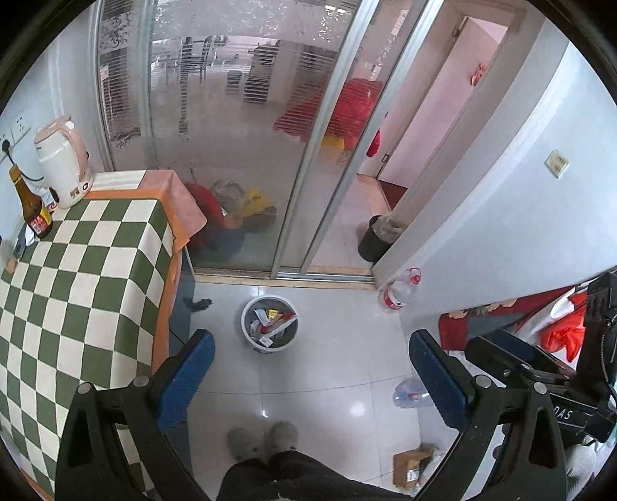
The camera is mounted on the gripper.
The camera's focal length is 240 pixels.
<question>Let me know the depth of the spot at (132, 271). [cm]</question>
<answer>It's 39.0 centimeters away.</answer>
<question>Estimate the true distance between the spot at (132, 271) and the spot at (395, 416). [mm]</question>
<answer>Around 1393 millimeters.</answer>
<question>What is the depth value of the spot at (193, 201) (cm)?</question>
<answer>Looks like 67.4 centimeters.</answer>
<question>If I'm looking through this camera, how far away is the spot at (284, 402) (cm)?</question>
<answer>100.1 centimeters, roughly.</answer>
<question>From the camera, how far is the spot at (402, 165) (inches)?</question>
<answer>Close to 84.5 inches.</answer>
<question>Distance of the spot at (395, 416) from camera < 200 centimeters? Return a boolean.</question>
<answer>true</answer>
